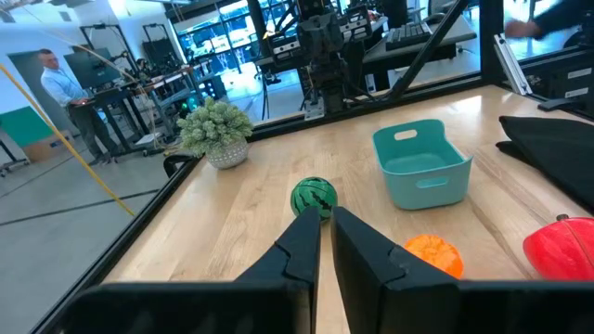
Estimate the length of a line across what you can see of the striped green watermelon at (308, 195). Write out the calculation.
Real size ≈ 5.5 cm
Edges: (292, 193), (336, 201)
Size in the image = √((336 - 292)² + (201 - 193)²) = 45 px
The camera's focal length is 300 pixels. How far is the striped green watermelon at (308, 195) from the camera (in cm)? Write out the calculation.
Depth = focal length × real size / size in the image = 300 × 5.5 / 45 = 36.7 cm
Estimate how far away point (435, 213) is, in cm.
35.2
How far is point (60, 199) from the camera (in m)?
3.676
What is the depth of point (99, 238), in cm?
247.3
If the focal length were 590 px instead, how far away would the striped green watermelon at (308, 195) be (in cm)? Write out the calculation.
Depth = focal length × real size / size in the image = 590 × 5.5 / 45 = 72.1 cm
